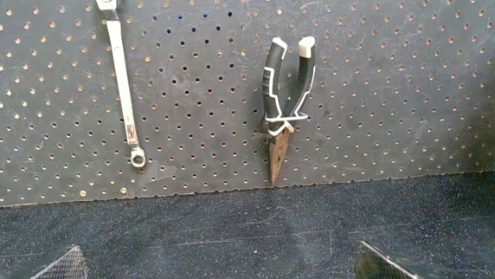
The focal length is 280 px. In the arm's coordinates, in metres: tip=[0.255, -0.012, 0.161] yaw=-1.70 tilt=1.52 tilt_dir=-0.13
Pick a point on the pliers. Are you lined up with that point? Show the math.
Pliers: at (282, 117)
Where the gripper would land, going straight down: below the image
Gap right in the image ≈ 0.061 m
Gap up in the image ≈ 0.227 m
Image right, in the arm's axes = (cos(yaw), sin(yaw)) = (cos(-1.70), sin(-1.70)) = (-0.129, -0.992)
Image up, in the arm's axes = (-sin(yaw), cos(yaw)) = (0.992, -0.129)
Move = gap right × image right + gap up × image up = 0.061 × (-0.129, -0.992) + 0.227 × (0.992, -0.129) = (0.217, -0.090) m
Goal = tip + move = (0.255, -0.012) + (0.217, -0.090) = (0.472, -0.102) m
Distance to move = √(0.217² + (-0.090)²) = 0.235 m
Lined up (within 0.02 m)? 0.235 ≥ 0.02, so no
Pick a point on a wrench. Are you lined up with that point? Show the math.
Wrench: at (136, 159)
Where the gripper would land, going straight down: below the image
Gap right in the image ≈ -0.112 m
Gap up in the image ≈ 0.230 m
Image right, in the arm's axes = (cos(yaw), sin(yaw)) = (cos(-1.70), sin(-1.70)) = (-0.129, -0.992)
Image up, in the arm's axes = (-sin(yaw), cos(yaw)) = (0.992, -0.129)
Move = gap right × image right + gap up × image up = -0.112 × (-0.129, -0.992) + 0.230 × (0.992, -0.129) = (0.243, 0.081) m
Goal = tip + move = (0.255, -0.012) + (0.243, 0.081) = (0.498, 0.069) m
Distance to move = √(0.243² + 0.081²) = 0.256 m
Lined up (within 0.02 m)? 0.256 ≥ 0.02, so no
